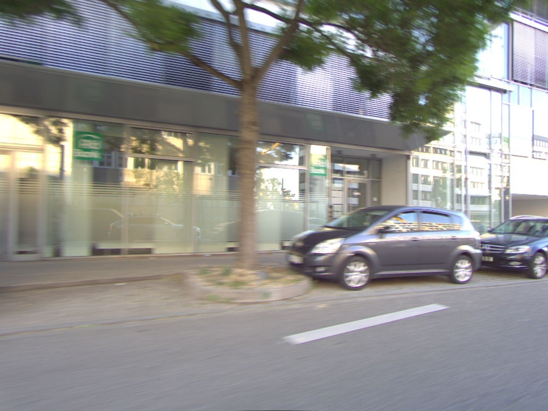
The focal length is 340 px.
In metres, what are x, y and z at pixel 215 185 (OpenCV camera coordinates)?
(-1.78, -0.59, 10.37)

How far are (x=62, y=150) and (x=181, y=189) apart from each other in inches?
123

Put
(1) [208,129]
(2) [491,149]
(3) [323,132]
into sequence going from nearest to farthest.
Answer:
(1) [208,129]
(3) [323,132]
(2) [491,149]

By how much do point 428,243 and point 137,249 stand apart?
26.5 ft

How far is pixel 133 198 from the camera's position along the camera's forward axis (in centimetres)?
919

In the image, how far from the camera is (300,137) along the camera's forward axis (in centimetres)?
1116

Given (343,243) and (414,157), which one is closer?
(343,243)

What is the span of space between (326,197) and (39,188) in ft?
26.9

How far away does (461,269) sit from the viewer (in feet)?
23.9

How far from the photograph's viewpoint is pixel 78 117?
8721 mm

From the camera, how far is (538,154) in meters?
16.2

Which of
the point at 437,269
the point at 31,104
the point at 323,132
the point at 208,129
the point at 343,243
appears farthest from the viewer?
the point at 323,132

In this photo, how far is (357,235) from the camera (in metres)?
6.30

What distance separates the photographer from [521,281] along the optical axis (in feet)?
25.1

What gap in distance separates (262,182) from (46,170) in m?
5.88

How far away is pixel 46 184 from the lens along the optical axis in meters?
8.59

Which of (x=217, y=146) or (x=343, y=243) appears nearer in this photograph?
(x=343, y=243)

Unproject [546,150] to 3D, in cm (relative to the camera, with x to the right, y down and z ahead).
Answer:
(1324, -256, 1627)

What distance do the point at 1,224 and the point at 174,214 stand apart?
13.1 feet

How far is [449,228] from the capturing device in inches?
285

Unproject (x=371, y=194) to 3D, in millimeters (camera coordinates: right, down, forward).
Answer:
(4286, -485, 14845)

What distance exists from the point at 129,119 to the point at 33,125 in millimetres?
2486

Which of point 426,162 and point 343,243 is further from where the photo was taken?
point 426,162
